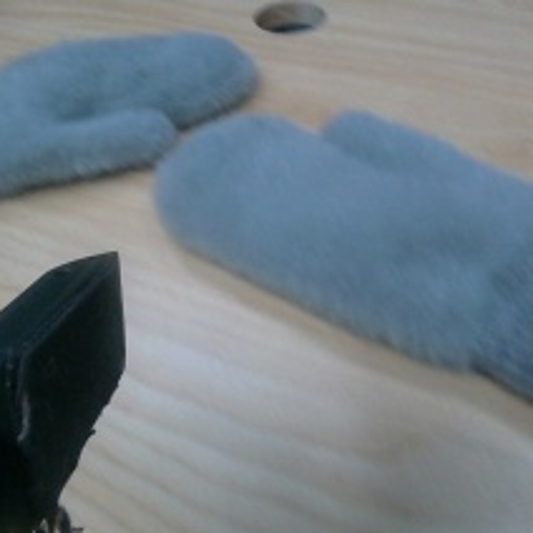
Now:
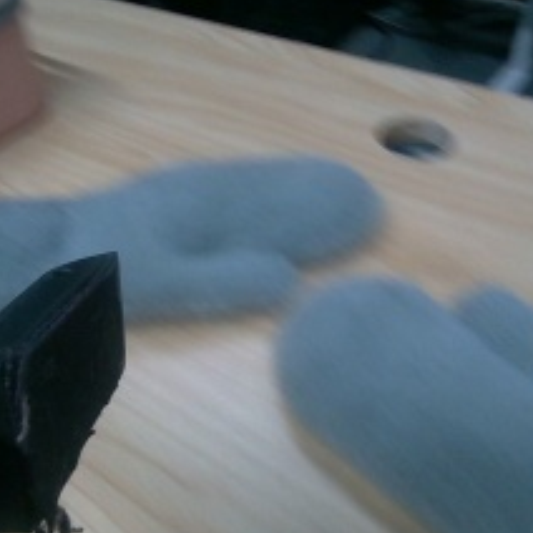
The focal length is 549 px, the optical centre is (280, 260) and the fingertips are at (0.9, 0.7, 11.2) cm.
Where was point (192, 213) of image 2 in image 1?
[67, 83]
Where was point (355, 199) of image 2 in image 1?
[228, 61]
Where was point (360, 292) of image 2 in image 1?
[233, 128]
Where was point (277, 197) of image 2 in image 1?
[151, 65]
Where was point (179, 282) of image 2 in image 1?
[58, 145]
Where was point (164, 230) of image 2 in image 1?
[39, 100]
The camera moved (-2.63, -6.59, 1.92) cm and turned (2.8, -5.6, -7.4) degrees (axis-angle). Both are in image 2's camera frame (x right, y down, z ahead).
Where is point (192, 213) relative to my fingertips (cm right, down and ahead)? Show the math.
In image 1: (67, 83)
Lens distortion: small
Without the rotation = (67, 83) rotated by (-2.8, 5.6, 7.4) degrees = (151, 96)
Parallax in y = 96 - 213 = -117 px
Pixels from centre = 96 - 260 = -164 px
Depth = (focal length * move down - pixels from centre * move ahead) / parallax = (549 * (-6.59) - (-164) * 1.92) / (-117) = (-3617.91 - (-314.88)) / (-117) = -3303.03 / (-117) = 28.2 cm
Right of the camera = (x - centre x) * depth / focal length = (192 - 280) * 28.2 / 549 = -4.5 cm
Down from the camera = (y - centre y) * depth / focal length = (213 - 260) * 28.2 / 549 = -2.4 cm
From the fingertips = (right, down, depth) - fingertips = (-4.5, -2.4, 28.2) - (0.9, 0.7, 11.2) = (-5.4, -3.1, 17.0) cm
Between the fingers? no
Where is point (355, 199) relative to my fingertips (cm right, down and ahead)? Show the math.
In image 1: (228, 61)
Lens distortion: small
Without the rotation = (228, 61) rotated by (-2.8, 5.6, 7.4) degrees = (306, 90)
Parallax in y = 90 - 199 = -109 px
Pixels from centre = 90 - 260 = -170 px
Depth = (focal length * move down - pixels from centre * move ahead) / parallax = (549 * (-6.59) - (-170) * 1.92) / (-109) = (-3617.91 - (-326.4)) / (-109) = -3291.51 / (-109) = 30.2 cm
Right of the camera = (x - centre x) * depth / focal length = (355 - 280) * 30.2 / 549 = 4.1 cm
Down from the camera = (y - centre y) * depth / focal length = (199 - 260) * 30.2 / 549 = -3.4 cm
From the fingertips = (right, down, depth) - fingertips = (4.1, -3.4, 30.2) - (0.9, 0.7, 11.2) = (3.2, -4.1, 19.0) cm
Between the fingers? no
